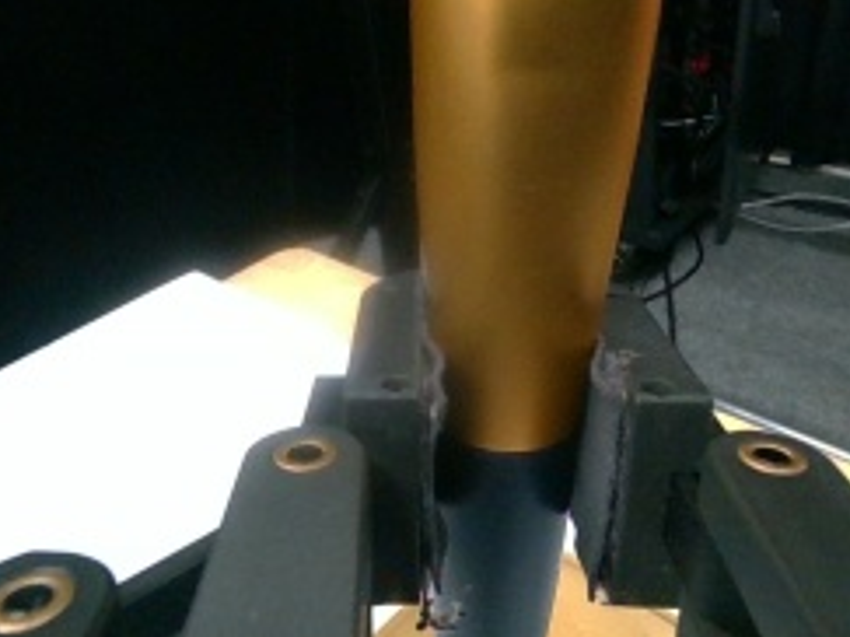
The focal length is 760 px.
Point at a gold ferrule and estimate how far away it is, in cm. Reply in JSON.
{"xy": [529, 50], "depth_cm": 6.6}
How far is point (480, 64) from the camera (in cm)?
6.7
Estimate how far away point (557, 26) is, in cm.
6.4
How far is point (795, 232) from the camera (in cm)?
180.4
